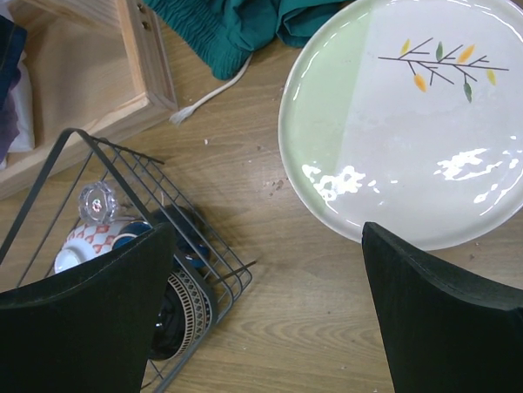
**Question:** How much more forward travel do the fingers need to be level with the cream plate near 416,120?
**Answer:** 12.8 cm

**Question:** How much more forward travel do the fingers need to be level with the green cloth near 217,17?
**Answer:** 31.0 cm

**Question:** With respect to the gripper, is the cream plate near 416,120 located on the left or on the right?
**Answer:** right

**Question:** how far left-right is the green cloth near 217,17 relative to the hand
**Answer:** left by 6.2 cm

